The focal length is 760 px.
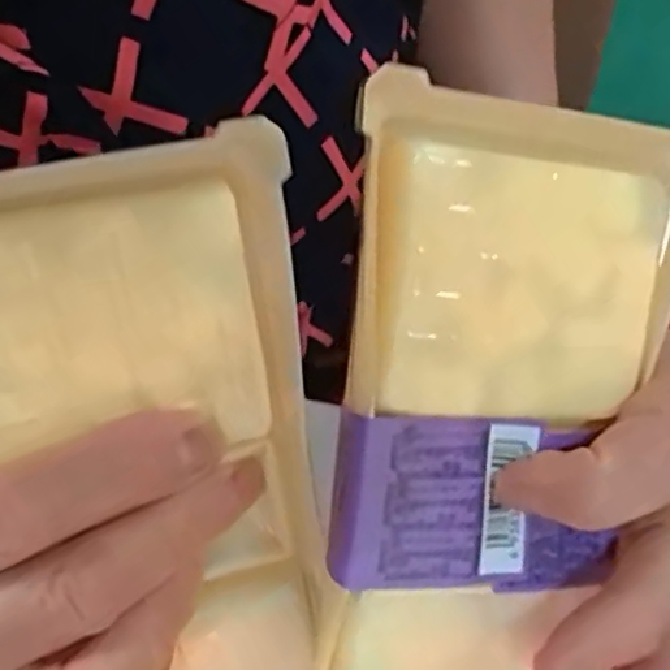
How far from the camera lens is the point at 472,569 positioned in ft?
0.53

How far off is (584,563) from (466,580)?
0.03 metres

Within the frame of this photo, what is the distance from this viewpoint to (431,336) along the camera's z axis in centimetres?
14.9

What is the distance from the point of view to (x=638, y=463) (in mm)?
149

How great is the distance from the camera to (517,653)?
0.17 m

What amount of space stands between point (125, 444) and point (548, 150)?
103mm

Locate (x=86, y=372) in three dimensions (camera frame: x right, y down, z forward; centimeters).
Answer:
(-4.8, 0.8, 14.8)

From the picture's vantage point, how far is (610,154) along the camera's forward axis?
159 mm

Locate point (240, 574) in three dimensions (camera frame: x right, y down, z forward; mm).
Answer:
(-22, 57, 174)

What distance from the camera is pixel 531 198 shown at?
0.502ft

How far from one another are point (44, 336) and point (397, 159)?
0.236 feet

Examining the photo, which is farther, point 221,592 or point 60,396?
point 221,592

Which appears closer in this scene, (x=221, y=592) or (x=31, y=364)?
(x=31, y=364)

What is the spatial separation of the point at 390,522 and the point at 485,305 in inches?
1.88

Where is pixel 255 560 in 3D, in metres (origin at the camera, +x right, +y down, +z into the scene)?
(-0.019, 0.053, 0.175)

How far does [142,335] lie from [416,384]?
54mm

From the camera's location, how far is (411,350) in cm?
14.8

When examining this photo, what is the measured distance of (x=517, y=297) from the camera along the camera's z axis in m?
0.15

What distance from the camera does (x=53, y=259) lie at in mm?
138

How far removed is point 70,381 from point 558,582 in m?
0.11
